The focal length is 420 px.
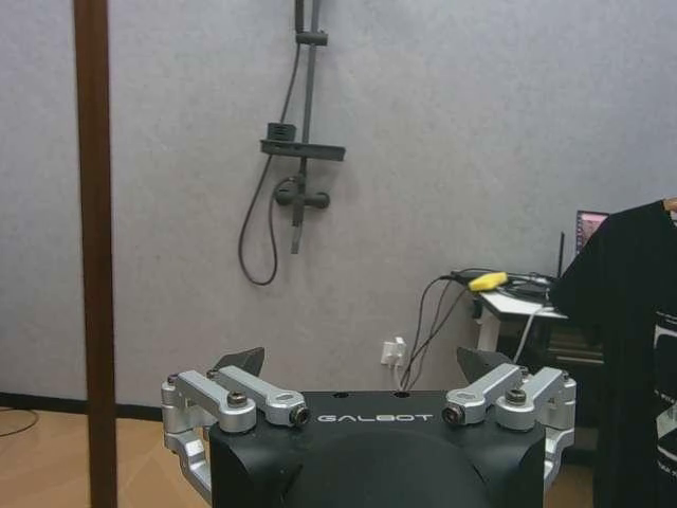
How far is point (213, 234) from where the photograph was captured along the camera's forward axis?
1521 millimetres

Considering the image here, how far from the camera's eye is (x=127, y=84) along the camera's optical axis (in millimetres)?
1439

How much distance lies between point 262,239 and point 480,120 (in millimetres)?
871

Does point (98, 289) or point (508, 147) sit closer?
point (98, 289)

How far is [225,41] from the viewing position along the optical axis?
1.402m

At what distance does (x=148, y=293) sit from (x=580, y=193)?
5.301 ft

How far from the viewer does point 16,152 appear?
1493 mm

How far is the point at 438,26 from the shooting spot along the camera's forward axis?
137.4cm

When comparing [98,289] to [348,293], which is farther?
[348,293]

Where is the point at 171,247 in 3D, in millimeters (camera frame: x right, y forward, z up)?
(-623, 1534, 47)

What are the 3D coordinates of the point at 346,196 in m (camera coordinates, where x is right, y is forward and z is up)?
(0.021, 1.484, 0.226)

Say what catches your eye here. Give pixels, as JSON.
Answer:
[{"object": "garment", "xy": [624, 350]}]

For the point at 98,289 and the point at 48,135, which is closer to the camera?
the point at 98,289

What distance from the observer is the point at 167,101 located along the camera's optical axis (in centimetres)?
144.3

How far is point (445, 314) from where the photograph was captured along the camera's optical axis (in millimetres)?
1546

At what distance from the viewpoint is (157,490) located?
1.315 m

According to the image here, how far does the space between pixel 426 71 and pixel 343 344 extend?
39.95 inches

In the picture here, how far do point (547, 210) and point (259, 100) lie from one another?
3.546 ft
